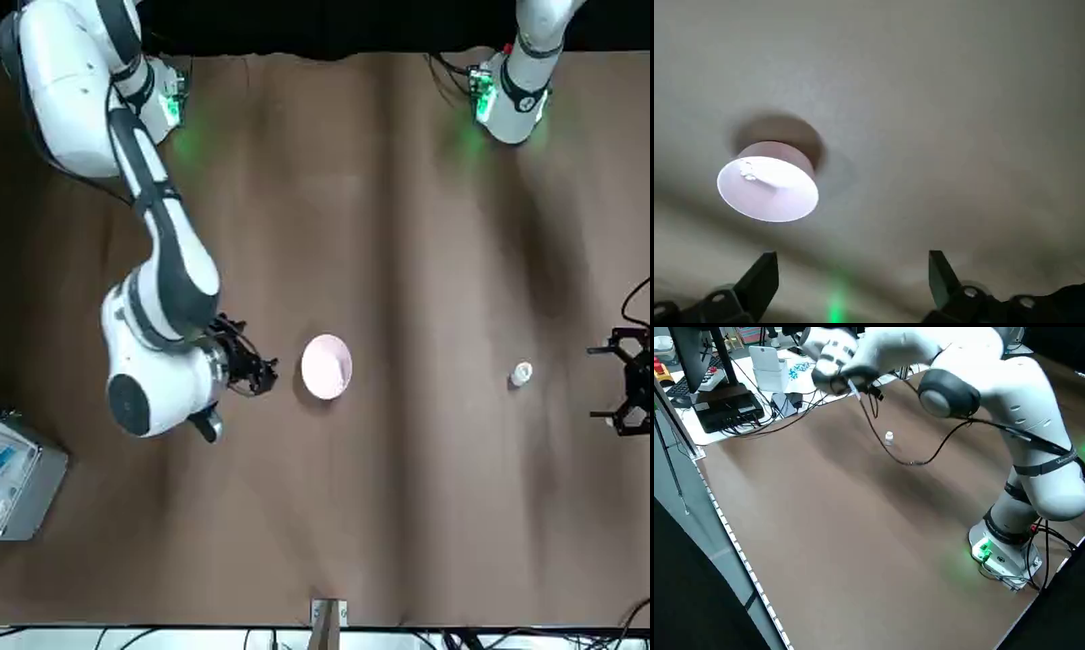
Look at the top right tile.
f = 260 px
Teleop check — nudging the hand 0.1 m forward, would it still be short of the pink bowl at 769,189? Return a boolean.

true

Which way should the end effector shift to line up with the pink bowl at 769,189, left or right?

left

